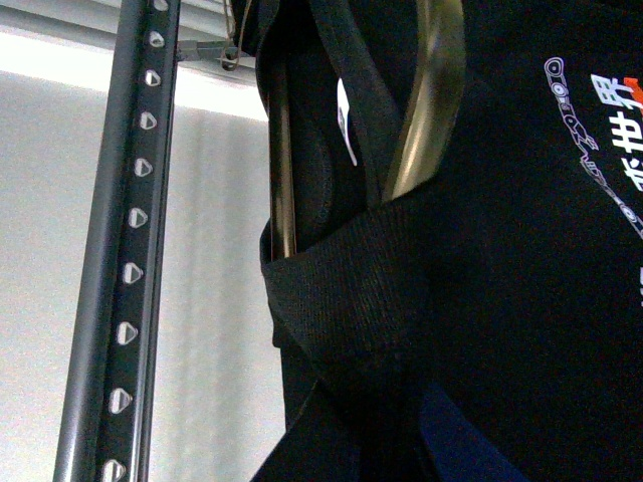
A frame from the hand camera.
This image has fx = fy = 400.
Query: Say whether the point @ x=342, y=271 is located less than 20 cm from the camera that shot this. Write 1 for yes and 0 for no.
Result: 1
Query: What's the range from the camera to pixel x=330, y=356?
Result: Approximately 6.9 cm
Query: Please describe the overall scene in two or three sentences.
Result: Black fabric fills much of the view, with printed markings in white and orange-red on the right and gold-coloured bars visible among its folds. To the left stands a dark upright with a row of evenly spaced openings, set against a pale, plain background. The scene appears tilted.
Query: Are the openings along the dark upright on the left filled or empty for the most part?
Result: Mostly empty
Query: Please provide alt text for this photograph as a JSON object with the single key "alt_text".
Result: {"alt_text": "Close view of printed black fabric with gold-coloured bars, beside a dark slotted upright and a pale background."}
